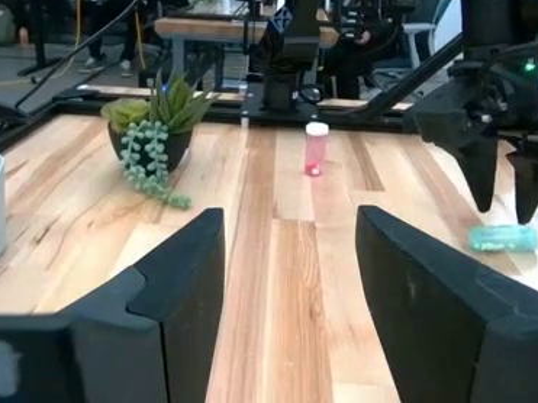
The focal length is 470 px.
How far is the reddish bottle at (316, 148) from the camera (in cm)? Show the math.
Physical span ≈ 6.7 cm
Endpoints: (315, 176), (317, 122)
Apparent span = √((317 - 315)² + (176 - 122)²) = 54 px
Depth = focal length · physical span / apparent span = 470 · 6.7 / 54 = 58.3 cm
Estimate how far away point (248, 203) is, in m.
0.513
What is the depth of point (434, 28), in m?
2.554
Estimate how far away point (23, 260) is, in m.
0.397
